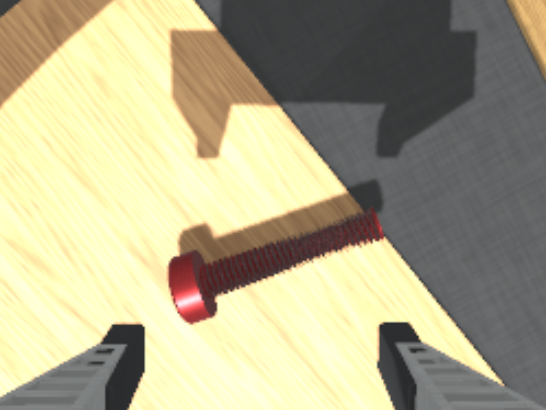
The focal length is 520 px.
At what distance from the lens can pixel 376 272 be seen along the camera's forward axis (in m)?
0.256

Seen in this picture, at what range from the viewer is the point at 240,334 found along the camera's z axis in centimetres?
26.2

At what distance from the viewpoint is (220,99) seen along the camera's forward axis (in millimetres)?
237

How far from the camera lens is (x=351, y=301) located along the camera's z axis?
25.9 centimetres

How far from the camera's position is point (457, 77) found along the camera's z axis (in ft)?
0.782

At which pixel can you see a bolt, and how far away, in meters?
(259, 264), 0.232 meters

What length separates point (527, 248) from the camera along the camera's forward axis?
0.257 m

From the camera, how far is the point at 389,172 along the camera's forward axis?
24.8cm

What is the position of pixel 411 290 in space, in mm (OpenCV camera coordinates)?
(66, 40, 258)

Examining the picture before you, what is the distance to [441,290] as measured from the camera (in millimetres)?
261

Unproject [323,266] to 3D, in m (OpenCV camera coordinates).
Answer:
(0.024, 0.028, 0.255)
